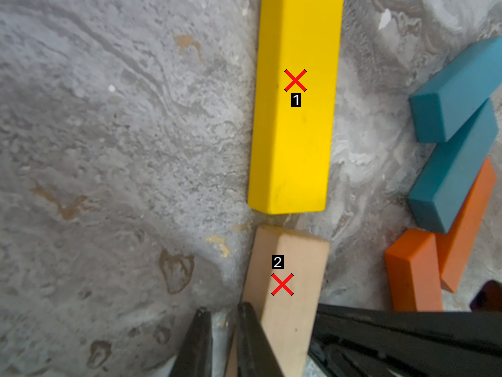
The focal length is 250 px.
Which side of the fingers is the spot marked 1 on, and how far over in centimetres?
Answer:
About 2.4 centimeters to the right.
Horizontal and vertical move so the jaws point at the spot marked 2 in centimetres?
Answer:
2.1 centimeters to the right and 1.4 centimeters up.
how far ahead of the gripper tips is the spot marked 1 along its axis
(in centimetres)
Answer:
Something like 2.9 centimeters.
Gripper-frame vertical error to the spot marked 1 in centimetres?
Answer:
You need 7.6 centimeters up.
